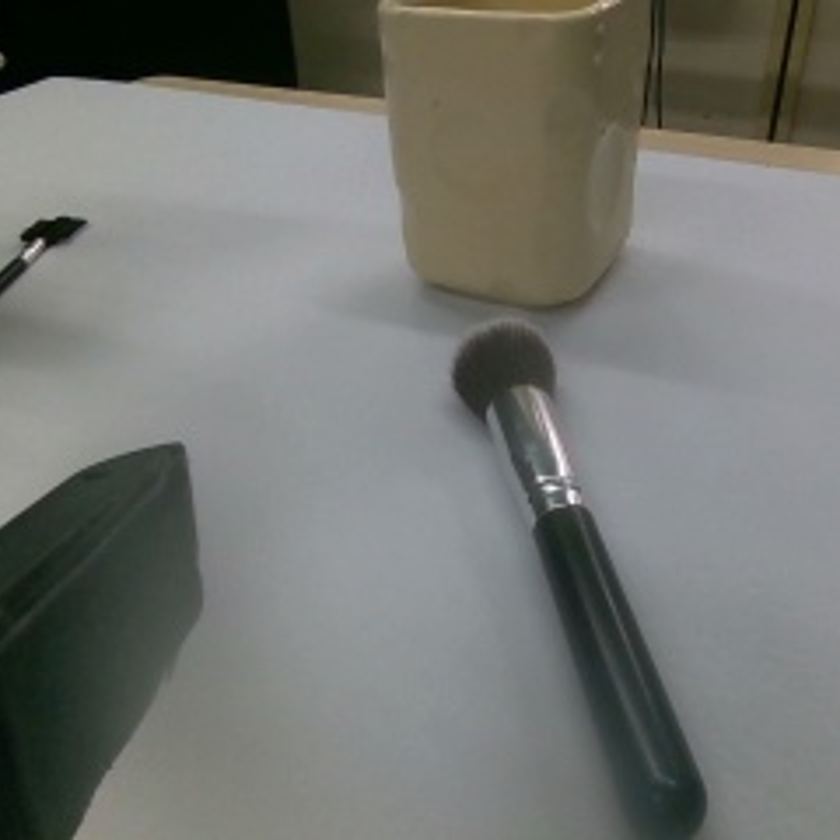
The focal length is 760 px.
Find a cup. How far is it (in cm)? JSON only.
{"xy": [512, 71], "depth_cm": 24.4}
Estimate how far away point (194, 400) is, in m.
0.268
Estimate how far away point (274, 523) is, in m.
0.220
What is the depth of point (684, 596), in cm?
19.3
